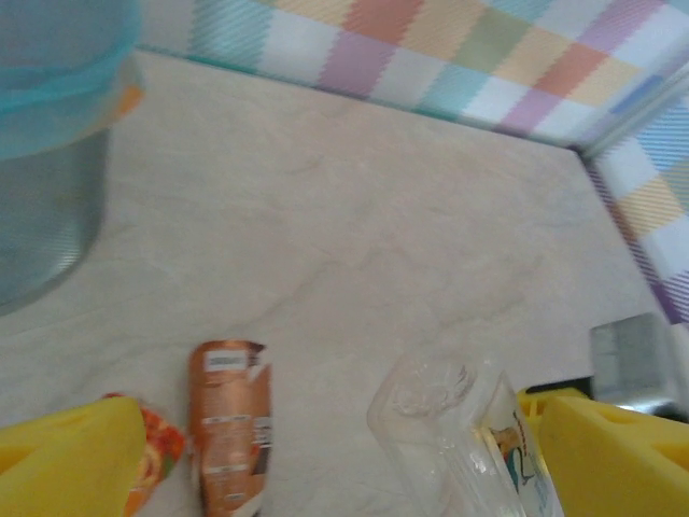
Depth estimate for the surface at <397, 97>, please. (Unit: centimetres) Tell me briefly.
From the viewpoint of this photo, the surface at <397, 97> is 65.6cm away.
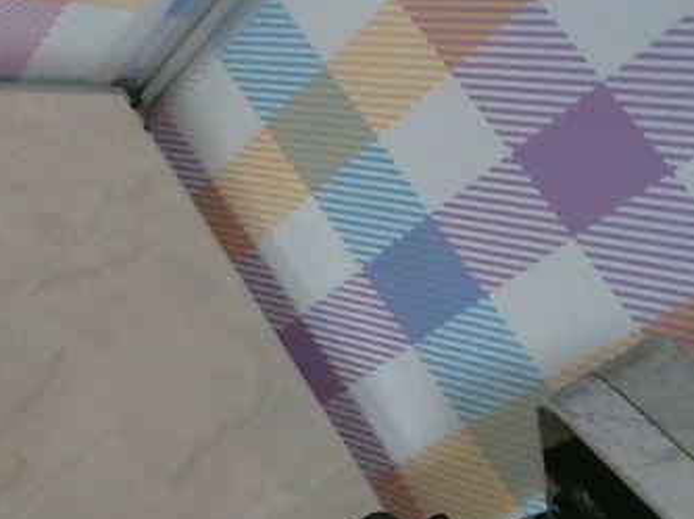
Depth estimate for the surface at <649, 224>, please. (Unit: centimetres) Tell me briefly.
From the viewpoint of this photo, the surface at <649, 224> is 68.1cm away.
